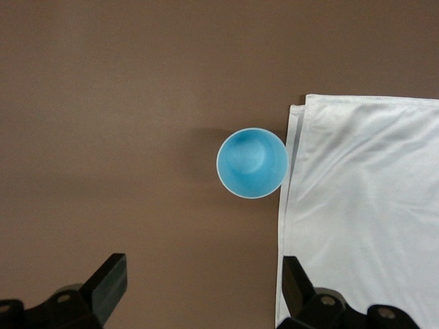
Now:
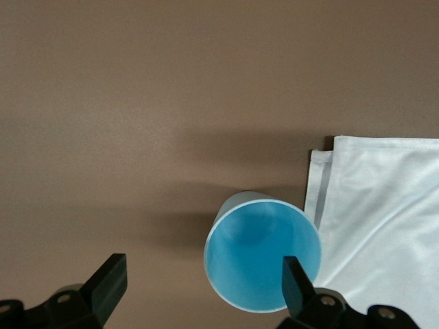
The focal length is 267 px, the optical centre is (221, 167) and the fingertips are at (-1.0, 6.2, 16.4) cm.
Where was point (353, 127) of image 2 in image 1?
[319, 88]
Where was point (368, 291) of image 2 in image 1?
[329, 205]
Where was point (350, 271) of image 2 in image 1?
[316, 190]
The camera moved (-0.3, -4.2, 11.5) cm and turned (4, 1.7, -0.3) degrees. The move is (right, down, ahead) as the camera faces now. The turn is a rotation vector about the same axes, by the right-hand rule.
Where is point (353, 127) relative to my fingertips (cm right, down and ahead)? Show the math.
Same point in image 1: (319, 88)
Lens distortion: small
Corrected for the turn = (319, 88) rotated by (-4, -1.7, 0.3) degrees = (309, 109)
Shift in x = 309 - 353 = -44 px
Pixels from centre = 309 - 221 = 88 px
Depth = (focal length × move right - pixels from centre × move ahead) / shift = (267 × (-0.3) - 88 × 11.5) / (-44) = (-80.1 - 1012) / (-44) = -1092.1 / (-44) = 24.8 cm
Right of the camera = (x - centre x) × depth / focal length = (353 - 221) × 24.8 / 267 = 12.3 cm
Down from the camera = (y - centre y) × depth / focal length = (127 - 167) × 24.8 / 267 = -3.7 cm
From the fingertips = (right, down, depth) - fingertips = (12.3, -3.7, 24.8) - (-1.0, 6.2, 16.4) = (13.3, -9.9, 8.4) cm
Between the fingers? no
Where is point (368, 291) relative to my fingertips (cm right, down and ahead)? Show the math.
Same point in image 1: (329, 205)
Lens distortion: small
Corrected for the turn = (329, 205) rotated by (-4, -1.7, 0.3) degrees = (321, 224)
Shift in y = 224 - 291 = -67 px
Pixels from centre = 224 - 167 = 57 px
Depth = (focal length × move down - pixels from centre × move ahead) / shift = (267 × (-4.2) - 57 × 11.5) / (-67) = (-1121.4 - 655.5) / (-67) = -1776.9 / (-67) = 26.5 cm
Right of the camera ≈ 14.7 cm
Down from the camera ≈ 12.6 cm
From the fingertips = (right, down, depth) - fingertips = (14.7, 12.6, 26.5) - (-1.0, 6.2, 16.4) = (15.7, 6.4, 10.1) cm
Between the fingers? no
